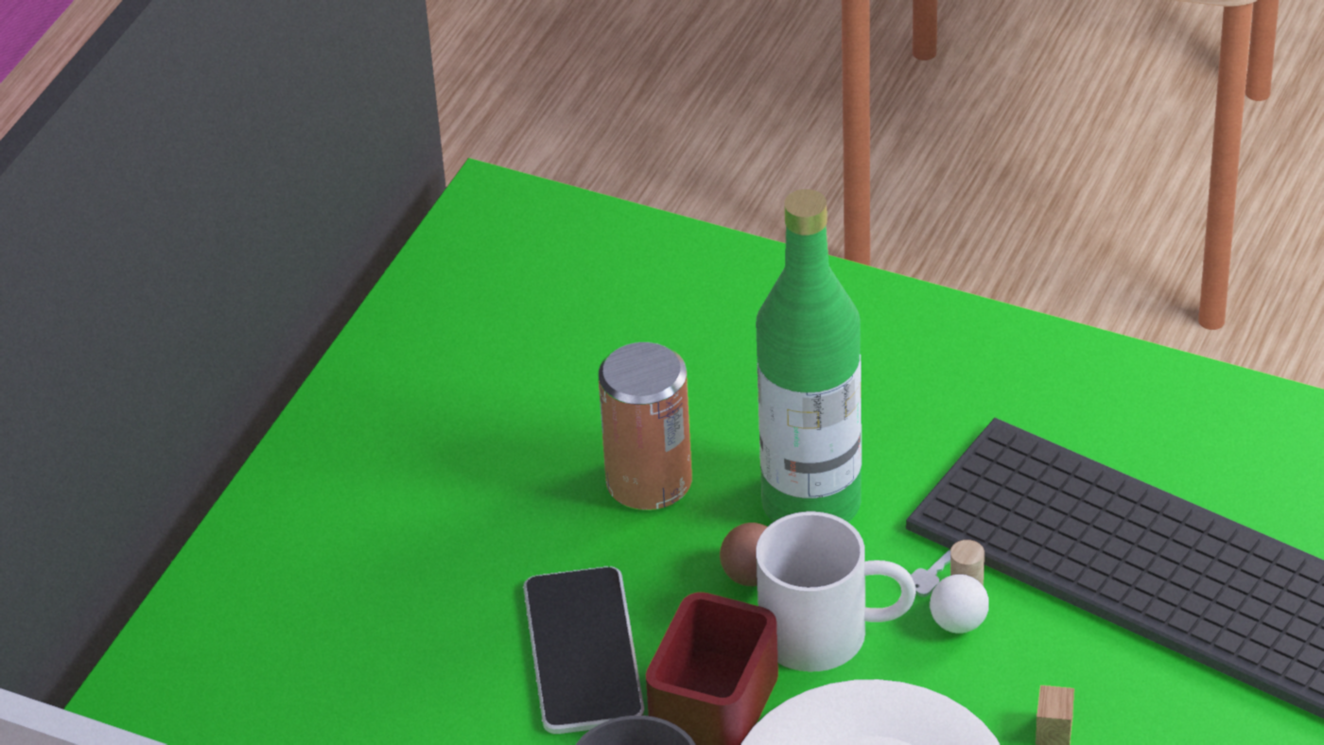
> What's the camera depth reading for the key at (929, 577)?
9.1 feet
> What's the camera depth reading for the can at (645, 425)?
9.1 feet
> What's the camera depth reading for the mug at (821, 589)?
8.7 feet
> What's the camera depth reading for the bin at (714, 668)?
8.9 feet
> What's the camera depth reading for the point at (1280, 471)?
9.3 feet
